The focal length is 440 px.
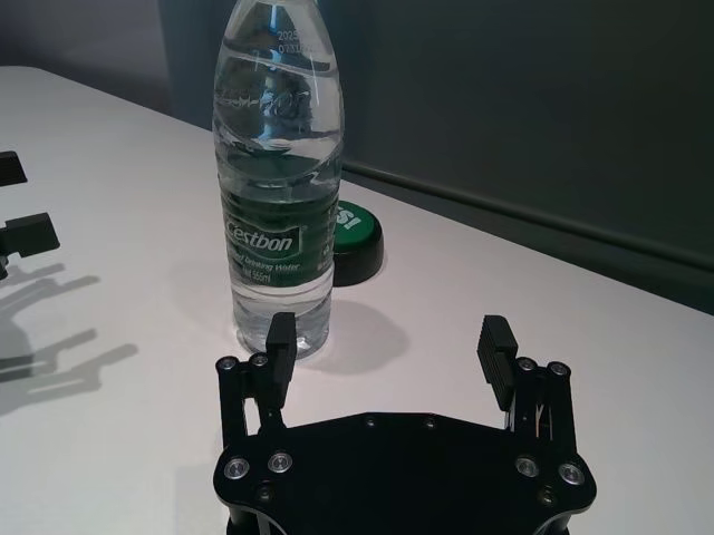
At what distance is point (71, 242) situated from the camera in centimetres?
38.6

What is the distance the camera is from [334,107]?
20.9 centimetres

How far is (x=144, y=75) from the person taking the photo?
695 mm

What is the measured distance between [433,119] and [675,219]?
1.110 feet

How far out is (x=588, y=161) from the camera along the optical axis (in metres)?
0.557

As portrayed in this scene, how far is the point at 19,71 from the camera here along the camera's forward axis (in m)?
0.736

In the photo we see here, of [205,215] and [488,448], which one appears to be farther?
[205,215]

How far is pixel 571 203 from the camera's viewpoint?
60.1 centimetres

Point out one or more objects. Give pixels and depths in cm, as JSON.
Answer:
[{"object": "bottle", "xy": [280, 190], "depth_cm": 21.5}]

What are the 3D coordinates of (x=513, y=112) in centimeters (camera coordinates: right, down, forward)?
(20.4, -20.6, 57.0)

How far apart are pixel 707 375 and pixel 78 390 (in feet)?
1.474

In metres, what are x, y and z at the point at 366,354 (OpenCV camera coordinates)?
(0.007, 0.062, 0.320)

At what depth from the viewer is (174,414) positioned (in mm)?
268

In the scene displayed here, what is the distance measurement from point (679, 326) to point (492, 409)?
213 millimetres

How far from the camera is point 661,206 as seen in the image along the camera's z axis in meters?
0.551

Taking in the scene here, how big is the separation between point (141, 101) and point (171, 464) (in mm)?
687

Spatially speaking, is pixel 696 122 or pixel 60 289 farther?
pixel 696 122

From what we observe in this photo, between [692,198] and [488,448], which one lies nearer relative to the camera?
[488,448]
